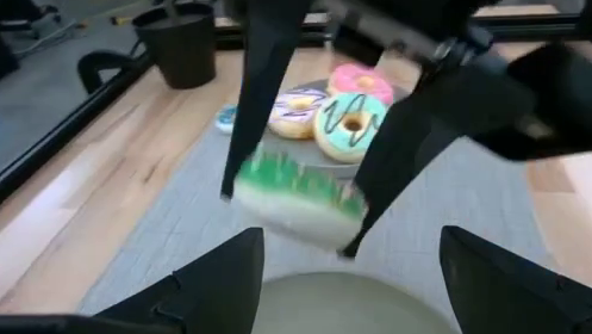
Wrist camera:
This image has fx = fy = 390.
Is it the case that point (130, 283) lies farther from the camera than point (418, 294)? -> yes
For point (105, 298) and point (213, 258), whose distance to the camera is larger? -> point (105, 298)
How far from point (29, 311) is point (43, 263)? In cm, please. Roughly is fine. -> 5 cm
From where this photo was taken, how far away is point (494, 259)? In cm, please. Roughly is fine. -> 8 cm
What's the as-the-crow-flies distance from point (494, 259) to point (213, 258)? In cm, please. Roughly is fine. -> 6 cm
